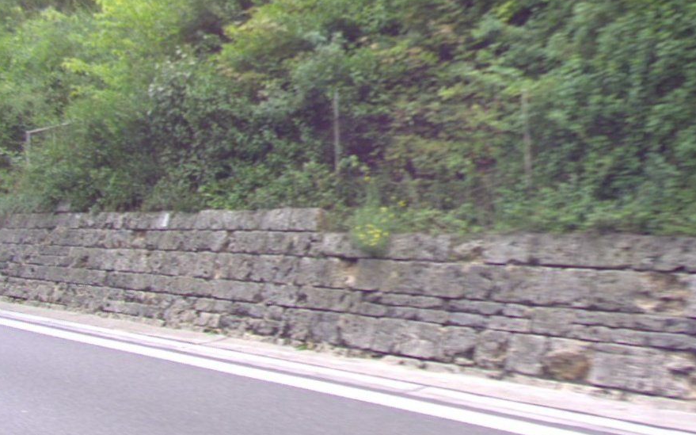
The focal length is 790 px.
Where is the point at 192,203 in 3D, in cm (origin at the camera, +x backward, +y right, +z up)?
(-1246, -234, 22)

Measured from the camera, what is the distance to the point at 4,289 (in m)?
16.4

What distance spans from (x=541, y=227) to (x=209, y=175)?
20.6 ft

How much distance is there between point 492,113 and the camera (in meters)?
8.37

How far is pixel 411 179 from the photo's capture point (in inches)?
377

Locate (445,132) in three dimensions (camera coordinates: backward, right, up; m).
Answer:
(-9.66, 1.21, 1.02)

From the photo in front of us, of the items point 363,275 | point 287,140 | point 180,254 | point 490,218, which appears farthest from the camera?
point 180,254

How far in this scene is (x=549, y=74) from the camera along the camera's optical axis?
8.96 metres

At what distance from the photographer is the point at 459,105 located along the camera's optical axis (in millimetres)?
9670

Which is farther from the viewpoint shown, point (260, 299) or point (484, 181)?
point (260, 299)

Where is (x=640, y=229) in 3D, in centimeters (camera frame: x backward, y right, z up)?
(-676, 261, -11)

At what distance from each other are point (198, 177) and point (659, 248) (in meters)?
7.95

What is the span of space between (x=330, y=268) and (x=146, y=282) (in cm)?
419

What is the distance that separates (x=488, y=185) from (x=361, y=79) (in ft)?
10.2

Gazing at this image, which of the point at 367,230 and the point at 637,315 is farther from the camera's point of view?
the point at 367,230

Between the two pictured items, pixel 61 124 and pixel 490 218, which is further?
pixel 61 124

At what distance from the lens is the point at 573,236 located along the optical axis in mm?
7229

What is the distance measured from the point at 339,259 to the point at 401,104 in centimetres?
213

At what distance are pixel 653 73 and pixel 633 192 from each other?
1126 millimetres

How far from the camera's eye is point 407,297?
8528 millimetres

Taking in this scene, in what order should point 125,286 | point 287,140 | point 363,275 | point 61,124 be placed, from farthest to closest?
1. point 61,124
2. point 125,286
3. point 287,140
4. point 363,275

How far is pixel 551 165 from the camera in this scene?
26.0 feet

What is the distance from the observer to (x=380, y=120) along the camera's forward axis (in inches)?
406
